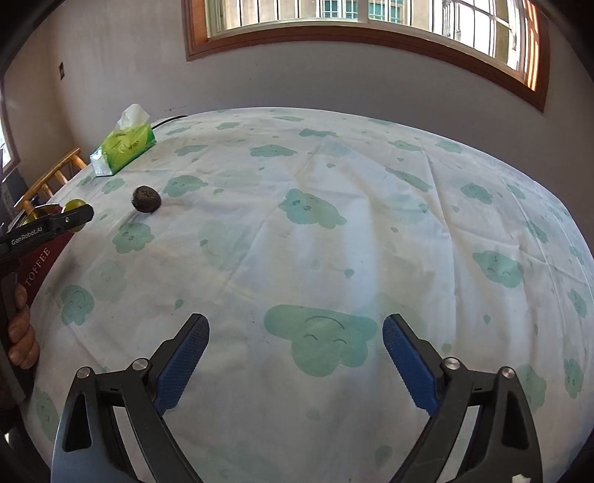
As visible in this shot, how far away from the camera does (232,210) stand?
0.697 ft

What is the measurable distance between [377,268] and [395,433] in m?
0.115

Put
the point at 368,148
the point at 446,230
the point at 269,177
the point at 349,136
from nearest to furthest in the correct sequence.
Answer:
the point at 446,230
the point at 269,177
the point at 368,148
the point at 349,136

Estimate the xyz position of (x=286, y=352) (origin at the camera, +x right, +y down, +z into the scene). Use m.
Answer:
(-0.005, 0.058, 0.124)

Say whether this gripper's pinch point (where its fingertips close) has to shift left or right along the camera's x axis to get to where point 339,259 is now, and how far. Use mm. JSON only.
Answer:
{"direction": "right", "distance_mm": 32}

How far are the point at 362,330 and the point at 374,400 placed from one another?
4.4 cm

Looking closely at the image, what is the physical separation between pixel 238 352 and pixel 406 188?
0.230 meters

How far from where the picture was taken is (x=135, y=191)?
211 millimetres

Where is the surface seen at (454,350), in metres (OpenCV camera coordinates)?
(0.105, 0.064, 0.114)

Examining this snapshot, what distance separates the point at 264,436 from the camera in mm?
91

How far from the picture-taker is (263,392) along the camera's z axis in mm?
108

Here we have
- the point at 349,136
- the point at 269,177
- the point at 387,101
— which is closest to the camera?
the point at 269,177

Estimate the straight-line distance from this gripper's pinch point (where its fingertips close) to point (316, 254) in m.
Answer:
0.058

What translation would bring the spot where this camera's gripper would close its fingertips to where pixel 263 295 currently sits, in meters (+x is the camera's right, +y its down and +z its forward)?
(-0.023, -0.008, 0.021)

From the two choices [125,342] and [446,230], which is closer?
[125,342]

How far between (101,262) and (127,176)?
0.213 metres

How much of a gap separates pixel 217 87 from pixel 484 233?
3.538 feet

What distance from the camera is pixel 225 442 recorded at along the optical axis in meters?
0.087

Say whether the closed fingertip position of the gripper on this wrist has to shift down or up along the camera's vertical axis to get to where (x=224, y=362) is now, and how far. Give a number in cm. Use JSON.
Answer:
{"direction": "down", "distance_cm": 2.8}

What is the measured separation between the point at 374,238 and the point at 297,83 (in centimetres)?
81.2

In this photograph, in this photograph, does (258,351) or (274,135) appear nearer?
(258,351)

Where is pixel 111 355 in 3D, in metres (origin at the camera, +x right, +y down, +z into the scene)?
(-0.135, 0.075, 0.114)

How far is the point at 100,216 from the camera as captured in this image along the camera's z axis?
8.92 inches

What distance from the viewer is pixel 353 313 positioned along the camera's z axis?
0.139 m

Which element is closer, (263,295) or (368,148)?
(263,295)

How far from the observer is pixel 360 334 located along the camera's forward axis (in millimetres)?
129

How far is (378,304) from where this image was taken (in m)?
0.142
